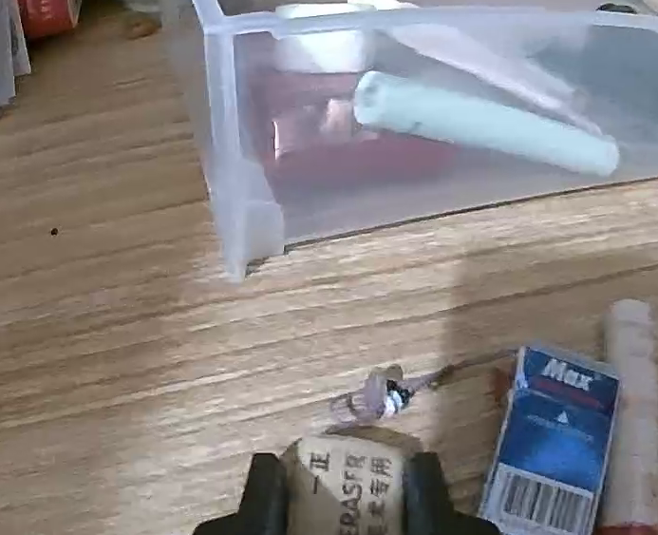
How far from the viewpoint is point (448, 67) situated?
0.142 metres

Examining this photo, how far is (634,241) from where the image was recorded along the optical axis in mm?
191

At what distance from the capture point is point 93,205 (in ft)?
0.624

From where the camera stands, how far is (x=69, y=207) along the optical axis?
190 mm

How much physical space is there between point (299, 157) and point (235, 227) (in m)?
0.026

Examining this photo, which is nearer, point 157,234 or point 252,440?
point 252,440

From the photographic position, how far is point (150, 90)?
9.54 inches

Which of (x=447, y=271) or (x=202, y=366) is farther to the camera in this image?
(x=447, y=271)

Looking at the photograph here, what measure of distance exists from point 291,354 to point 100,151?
0.394 feet

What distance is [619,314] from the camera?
0.498 ft

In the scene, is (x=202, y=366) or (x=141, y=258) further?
(x=141, y=258)

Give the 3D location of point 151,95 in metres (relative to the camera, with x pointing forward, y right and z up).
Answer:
(0.240, -0.077, 0.076)

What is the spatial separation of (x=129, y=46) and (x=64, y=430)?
0.696ft

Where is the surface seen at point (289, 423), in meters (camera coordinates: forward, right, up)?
(0.139, -0.010, -0.038)

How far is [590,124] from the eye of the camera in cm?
17.9

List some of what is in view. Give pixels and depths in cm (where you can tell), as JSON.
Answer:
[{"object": "red cap", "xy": [630, 449], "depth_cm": 12.1}, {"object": "blue staple box", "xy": [554, 463], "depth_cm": 11.9}, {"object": "cord", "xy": [382, 398]}]

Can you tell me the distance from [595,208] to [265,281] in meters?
0.125

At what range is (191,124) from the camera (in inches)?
8.78
